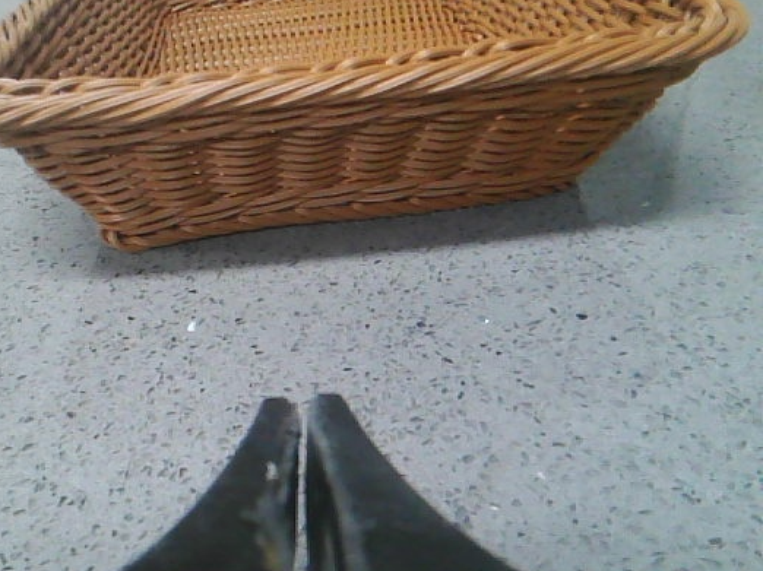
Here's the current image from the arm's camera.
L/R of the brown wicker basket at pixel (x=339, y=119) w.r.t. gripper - right
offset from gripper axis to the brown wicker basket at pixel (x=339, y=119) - right 1 centimetre, then up 4 centimetres
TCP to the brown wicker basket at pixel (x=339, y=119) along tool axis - 11 centimetres
